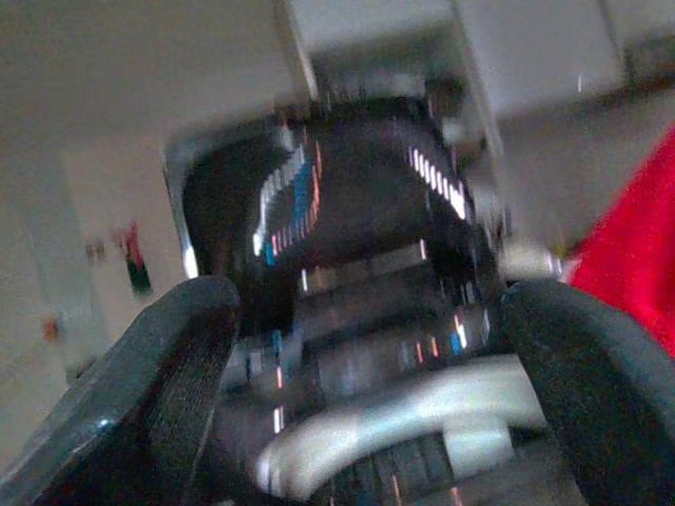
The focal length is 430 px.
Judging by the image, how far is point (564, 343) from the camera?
8.0cm

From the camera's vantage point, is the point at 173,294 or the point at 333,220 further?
the point at 333,220

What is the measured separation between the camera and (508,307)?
0.340 feet

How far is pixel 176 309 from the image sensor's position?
7.8cm

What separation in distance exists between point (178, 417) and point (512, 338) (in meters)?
0.075

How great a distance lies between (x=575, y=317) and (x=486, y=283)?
25.37 inches

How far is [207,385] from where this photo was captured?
84 millimetres

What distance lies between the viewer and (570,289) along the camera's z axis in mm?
88

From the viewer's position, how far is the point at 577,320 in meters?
0.077

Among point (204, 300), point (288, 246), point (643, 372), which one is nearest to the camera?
point (643, 372)

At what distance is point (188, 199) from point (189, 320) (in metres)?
0.603

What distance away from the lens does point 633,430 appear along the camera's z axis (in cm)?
6.3

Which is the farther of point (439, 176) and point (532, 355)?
point (439, 176)

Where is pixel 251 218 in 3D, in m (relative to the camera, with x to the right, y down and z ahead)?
(-0.130, -0.051, 0.627)

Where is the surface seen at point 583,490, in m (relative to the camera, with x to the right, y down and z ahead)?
(0.043, 0.042, 0.076)

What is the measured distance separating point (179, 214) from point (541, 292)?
0.619 m

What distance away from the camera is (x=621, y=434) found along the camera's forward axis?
66 mm

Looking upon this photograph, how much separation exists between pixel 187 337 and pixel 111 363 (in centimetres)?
1.2

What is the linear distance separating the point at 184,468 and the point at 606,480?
0.070m

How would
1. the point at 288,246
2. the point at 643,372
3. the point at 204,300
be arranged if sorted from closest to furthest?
the point at 643,372, the point at 204,300, the point at 288,246

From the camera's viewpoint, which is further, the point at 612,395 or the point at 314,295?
the point at 314,295

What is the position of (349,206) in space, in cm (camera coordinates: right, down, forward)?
(1.3, -7.2, 65.0)

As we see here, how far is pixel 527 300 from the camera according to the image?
0.095 m
